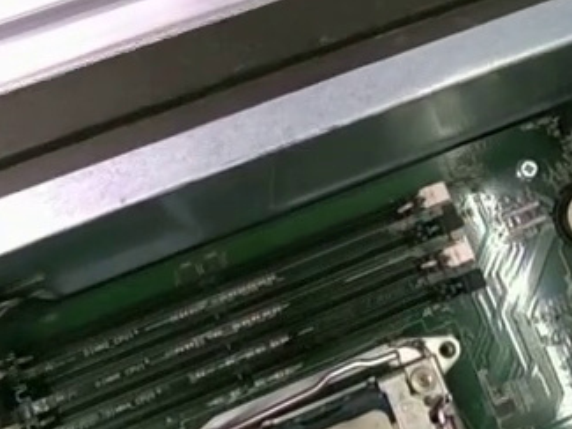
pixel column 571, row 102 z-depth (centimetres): 25
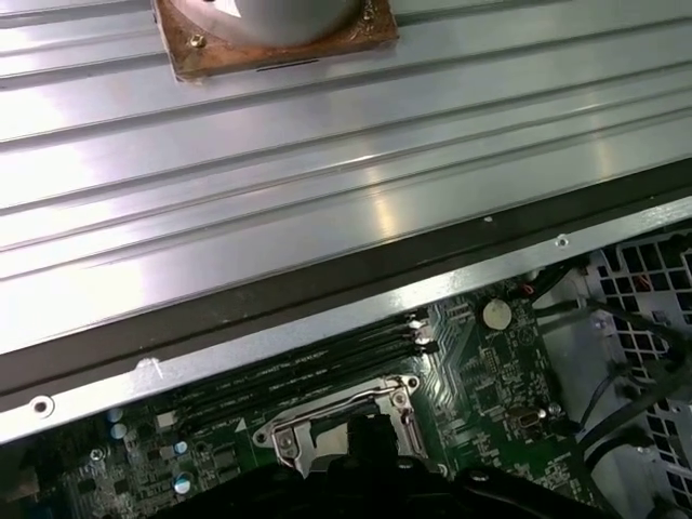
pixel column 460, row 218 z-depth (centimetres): 31
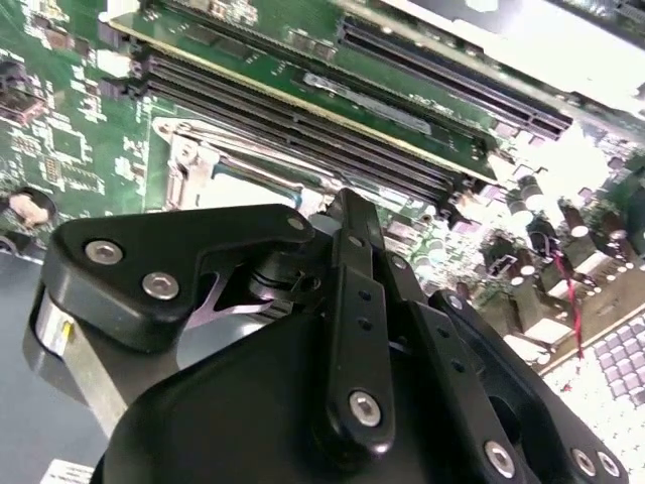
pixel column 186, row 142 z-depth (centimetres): 17
